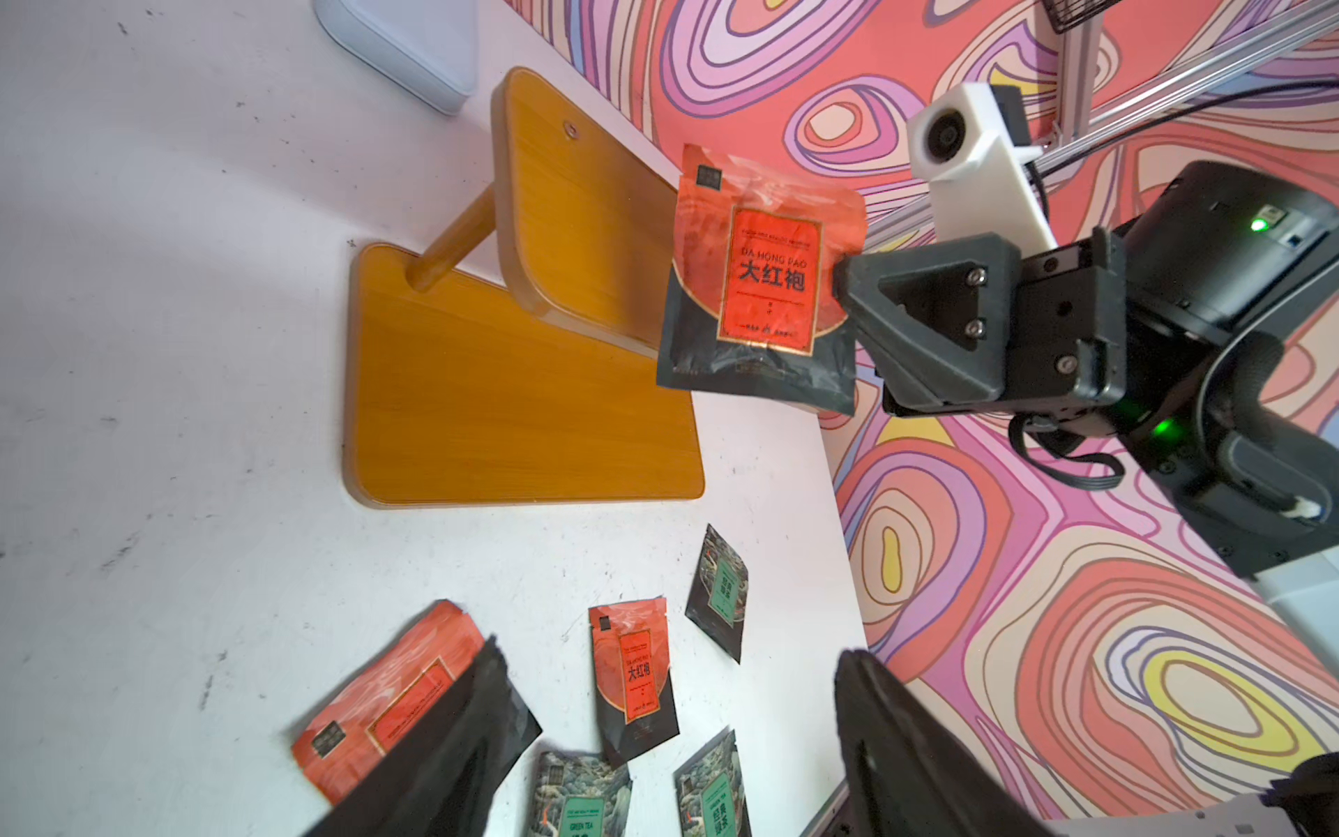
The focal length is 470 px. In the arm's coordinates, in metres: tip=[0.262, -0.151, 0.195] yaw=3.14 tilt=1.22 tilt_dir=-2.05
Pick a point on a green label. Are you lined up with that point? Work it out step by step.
Green label: at (583, 812)
Going straight down, the gripper lands at: (327, 687)
Gap right in the image ≈ 0.144 m
Gap up in the image ≈ -0.057 m
Image right, in the arm's axes = (cos(yaw), sin(yaw)) = (cos(3.14), sin(3.14)) = (-1.000, 0.002)
Image up, in the arm's axes = (-sin(yaw), cos(yaw)) = (-0.002, -1.000)
Move = gap right × image right + gap up × image up = 0.144 × (-1.000, 0.002) + (-0.057) × (-0.002, -1.000) = (-0.144, 0.057) m
Target = tip + move = (0.262, -0.151) + (-0.144, 0.057) = (0.118, -0.094) m
Length of the move = √((-0.144)² + 0.057²) = 0.155 m
Lined up (within 0.02 m)? 0.155 ≥ 0.02, so no
